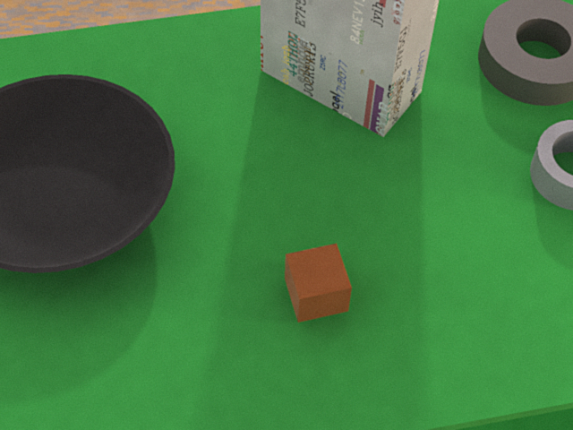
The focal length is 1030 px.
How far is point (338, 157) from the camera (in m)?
0.57
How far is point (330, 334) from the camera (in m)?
0.51
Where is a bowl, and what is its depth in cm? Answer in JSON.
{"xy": [77, 171], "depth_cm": 55.6}
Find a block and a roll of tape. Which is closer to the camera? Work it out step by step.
Block: at (317, 282), depth ~ 49.4 cm
Roll of tape: at (522, 66), depth ~ 58.4 cm
Compare the depths: 49.4 < 58.4
Answer: block
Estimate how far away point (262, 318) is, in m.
0.51
